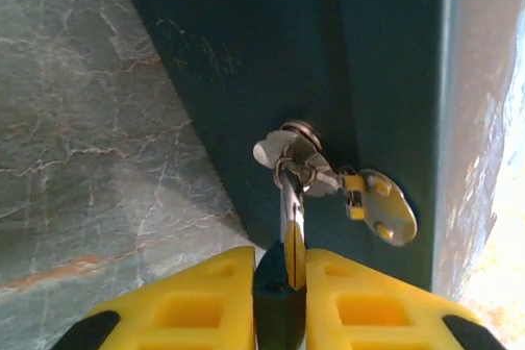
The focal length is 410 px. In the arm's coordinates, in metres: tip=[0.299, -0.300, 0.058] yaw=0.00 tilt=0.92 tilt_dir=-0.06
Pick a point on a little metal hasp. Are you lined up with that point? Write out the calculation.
Little metal hasp: pixel (296, 149)
Going straight down, the gripper lands at: (154, 194)
Offset right in the image: about 0.009 m
Offset up in the image: about 0.027 m
Image right, in the arm's axes = (cos(yaw), sin(yaw)) = (cos(0.00), sin(0.00)) = (1.000, 0.000)
Image up, in the arm's axes = (-sin(yaw), cos(yaw)) = (0.000, 1.000)
Move = offset right * image right + offset up * image up = 0.009 * (1.000, 0.000) + 0.027 * (0.000, 1.000) = (0.009, 0.027) m
Goal = tip + move = (0.299, -0.300) + (0.009, 0.027) = (0.308, -0.273) m
Distance to move = sqrt(0.009^2 + 0.027^2) = 0.028 m
Lined up (within 0.02 m)? 0.028 >= 0.02, so no
